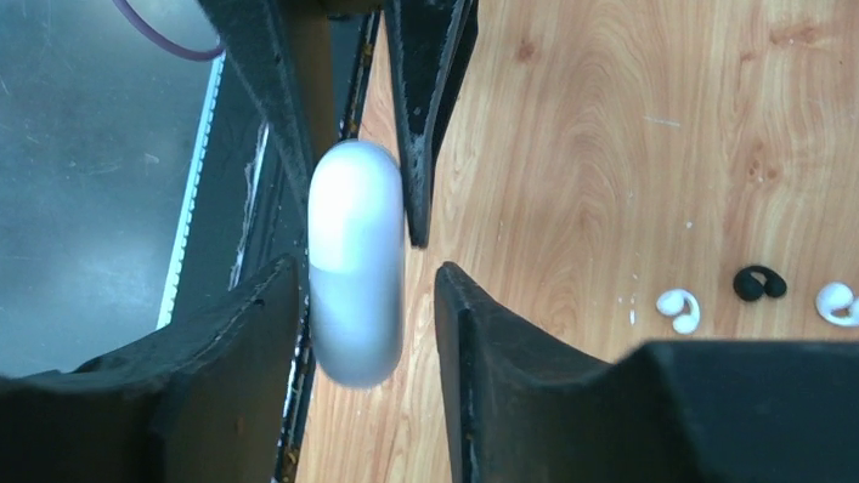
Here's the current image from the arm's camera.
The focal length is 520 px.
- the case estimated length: 6.6 cm
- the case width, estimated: 2.5 cm
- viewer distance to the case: 13.2 cm
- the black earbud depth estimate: 31.4 cm
